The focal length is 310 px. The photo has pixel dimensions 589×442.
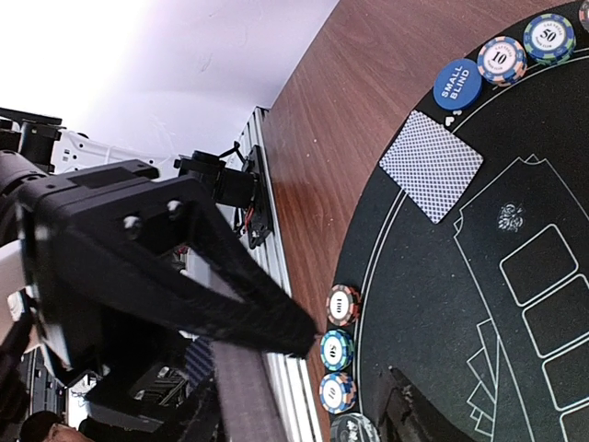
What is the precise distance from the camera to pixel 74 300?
8.4 centimetres

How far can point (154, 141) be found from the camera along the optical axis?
2.182 ft

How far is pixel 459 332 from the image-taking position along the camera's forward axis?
0.186 m

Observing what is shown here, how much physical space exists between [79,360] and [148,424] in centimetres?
3.9

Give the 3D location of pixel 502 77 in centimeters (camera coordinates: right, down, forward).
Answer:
(14.4, -10.0, 17.4)

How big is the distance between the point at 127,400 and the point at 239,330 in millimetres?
77

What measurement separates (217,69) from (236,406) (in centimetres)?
61.7

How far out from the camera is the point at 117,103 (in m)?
0.560

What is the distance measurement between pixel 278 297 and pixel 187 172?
0.391 meters

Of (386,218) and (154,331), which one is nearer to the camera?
(154,331)

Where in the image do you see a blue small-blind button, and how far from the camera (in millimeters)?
(457, 83), 215 millimeters

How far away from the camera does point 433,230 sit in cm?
22.5

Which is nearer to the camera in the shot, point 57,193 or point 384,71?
point 57,193

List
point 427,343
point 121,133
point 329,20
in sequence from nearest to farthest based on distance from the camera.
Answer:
point 427,343
point 329,20
point 121,133

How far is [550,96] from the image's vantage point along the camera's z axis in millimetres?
149

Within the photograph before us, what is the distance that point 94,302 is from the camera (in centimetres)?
9.4

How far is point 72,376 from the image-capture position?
0.107m

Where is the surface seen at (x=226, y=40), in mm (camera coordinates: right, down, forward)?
(-136, -334, 513)
